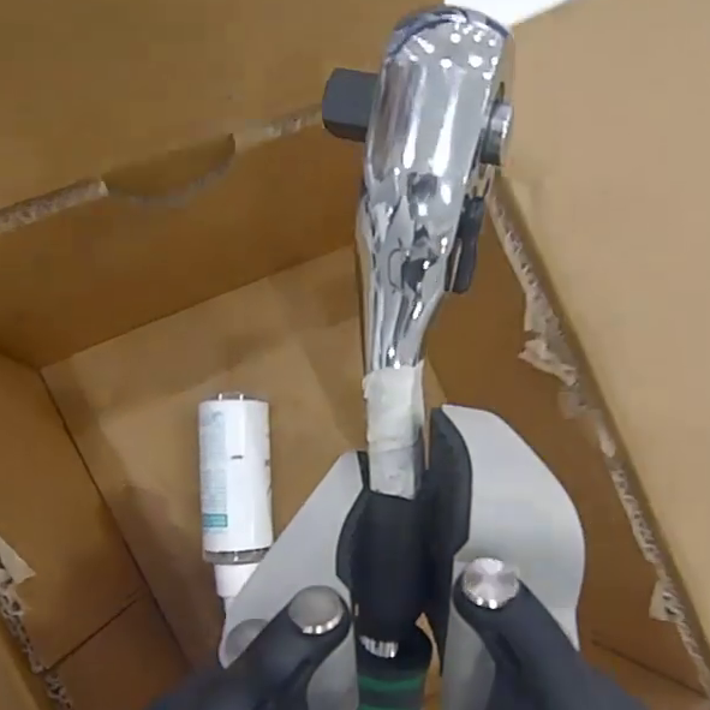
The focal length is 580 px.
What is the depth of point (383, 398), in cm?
10.7
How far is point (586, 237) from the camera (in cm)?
23.6
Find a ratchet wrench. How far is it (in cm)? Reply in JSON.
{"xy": [428, 189], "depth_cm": 10.1}
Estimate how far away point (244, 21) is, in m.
0.184
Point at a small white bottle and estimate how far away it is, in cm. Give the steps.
Pixel: (231, 479)
Edges: (199, 501), (271, 498)
Apparent span = sqrt((271 - 199)^2 + (501 - 498)^2) = 72 px
Real span ≈ 3.8 cm
Distance from the camera = focal length * real span / apparent span = 580 * 3.8 / 72 = 30.6 cm
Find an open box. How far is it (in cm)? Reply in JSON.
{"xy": [687, 270], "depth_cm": 23.7}
